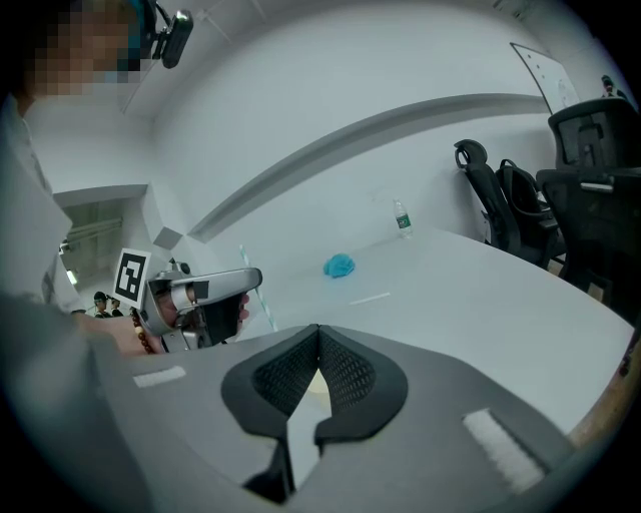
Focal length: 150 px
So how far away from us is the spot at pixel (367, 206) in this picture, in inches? Approx. 38.8 inches
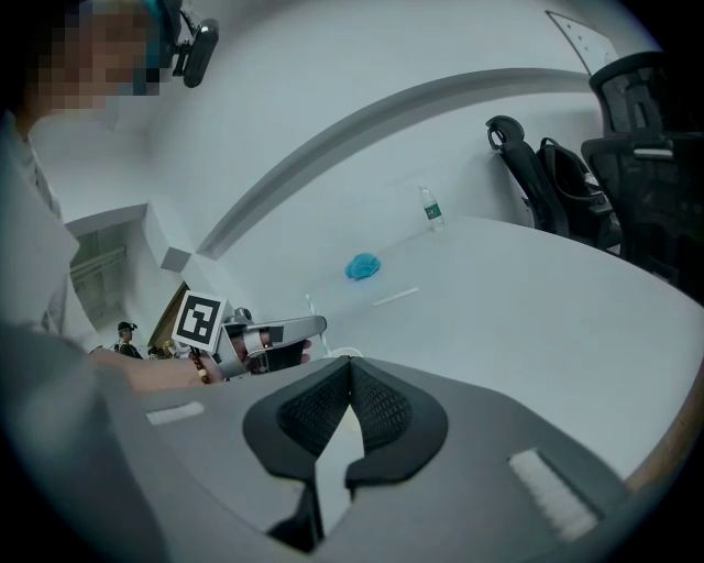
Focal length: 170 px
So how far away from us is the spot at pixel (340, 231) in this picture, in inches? Approx. 40.7 inches
